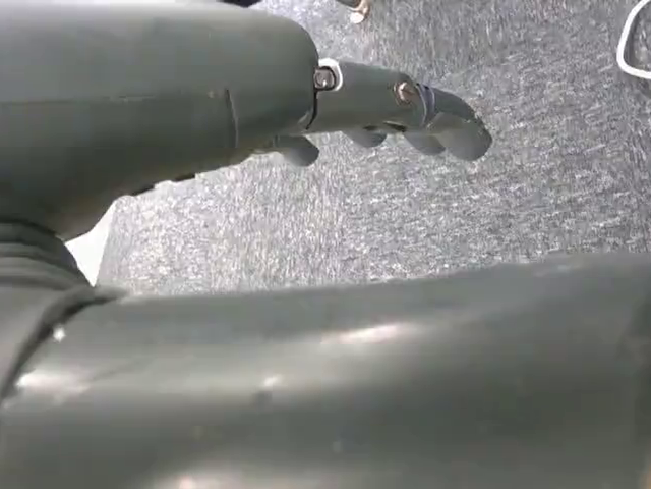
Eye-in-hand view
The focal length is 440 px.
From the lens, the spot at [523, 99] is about 0.417m away.
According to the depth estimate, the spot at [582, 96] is 0.382m from the camera.
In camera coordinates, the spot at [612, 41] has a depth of 0.377m.
